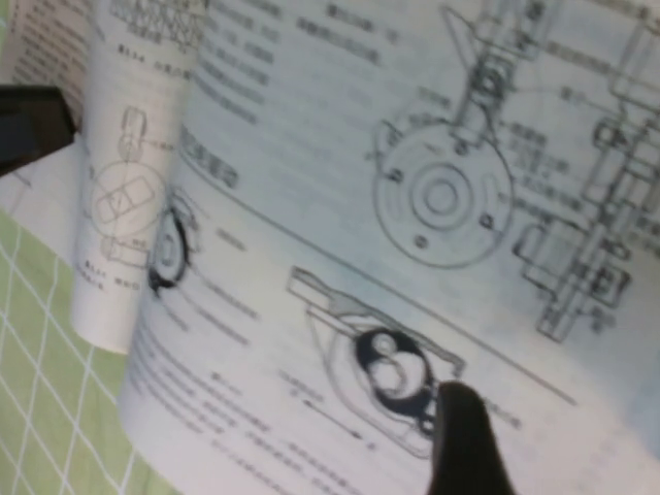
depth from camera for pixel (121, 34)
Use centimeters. 21cm.
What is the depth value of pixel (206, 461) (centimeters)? 20cm.
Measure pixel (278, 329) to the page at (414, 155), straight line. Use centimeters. 6cm.
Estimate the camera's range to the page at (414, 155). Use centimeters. 14cm.
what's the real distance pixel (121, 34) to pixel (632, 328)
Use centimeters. 18cm.
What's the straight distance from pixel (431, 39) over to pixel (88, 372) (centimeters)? 26cm.
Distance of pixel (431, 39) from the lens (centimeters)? 14cm.
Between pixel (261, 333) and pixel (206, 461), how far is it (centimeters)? 5cm.
